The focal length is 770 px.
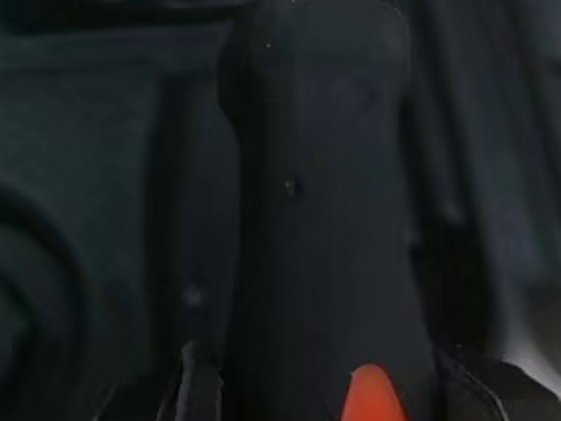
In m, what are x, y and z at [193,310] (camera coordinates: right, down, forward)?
(-0.016, 0.018, 0.138)

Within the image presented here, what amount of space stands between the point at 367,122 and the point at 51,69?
0.289 ft

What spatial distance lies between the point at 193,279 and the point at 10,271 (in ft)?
0.11

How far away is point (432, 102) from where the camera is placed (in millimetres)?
155

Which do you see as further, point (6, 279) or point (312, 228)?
point (6, 279)

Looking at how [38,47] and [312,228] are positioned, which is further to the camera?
[38,47]

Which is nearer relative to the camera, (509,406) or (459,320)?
(509,406)

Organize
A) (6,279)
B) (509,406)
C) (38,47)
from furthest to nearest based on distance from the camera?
(38,47) > (6,279) > (509,406)

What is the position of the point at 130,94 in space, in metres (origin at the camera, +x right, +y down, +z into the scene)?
(-0.029, -0.022, 0.152)

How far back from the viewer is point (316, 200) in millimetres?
83

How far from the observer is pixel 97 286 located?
13.6 cm

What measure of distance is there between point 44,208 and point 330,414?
0.280 feet

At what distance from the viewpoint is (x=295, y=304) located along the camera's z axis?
0.257 ft

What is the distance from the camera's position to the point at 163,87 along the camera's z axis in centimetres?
15.4

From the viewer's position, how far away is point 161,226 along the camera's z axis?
5.61 inches

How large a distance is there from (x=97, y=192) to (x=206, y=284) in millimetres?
26

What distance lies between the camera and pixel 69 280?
0.14m

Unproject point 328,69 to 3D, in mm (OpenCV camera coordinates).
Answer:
(5, -16, 90)

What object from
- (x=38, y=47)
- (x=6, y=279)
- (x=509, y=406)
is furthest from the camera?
(x=38, y=47)

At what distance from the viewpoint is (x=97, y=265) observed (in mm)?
137

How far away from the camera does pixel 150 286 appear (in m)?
0.14

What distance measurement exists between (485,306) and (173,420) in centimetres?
8.1
